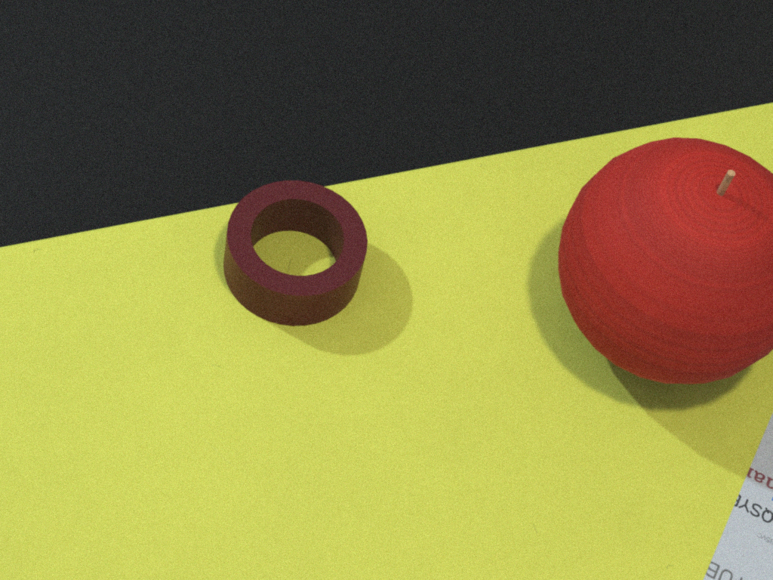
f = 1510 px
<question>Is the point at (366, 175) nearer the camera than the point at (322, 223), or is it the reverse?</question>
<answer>Looks like the point at (322, 223).</answer>
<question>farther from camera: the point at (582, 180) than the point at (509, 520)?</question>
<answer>Yes</answer>
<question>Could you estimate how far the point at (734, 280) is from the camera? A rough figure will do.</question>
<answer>Roughly 470 mm.</answer>
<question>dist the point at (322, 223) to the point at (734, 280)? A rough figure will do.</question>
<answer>Somewhere around 145 mm.</answer>
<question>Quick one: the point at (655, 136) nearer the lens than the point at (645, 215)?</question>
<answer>No</answer>
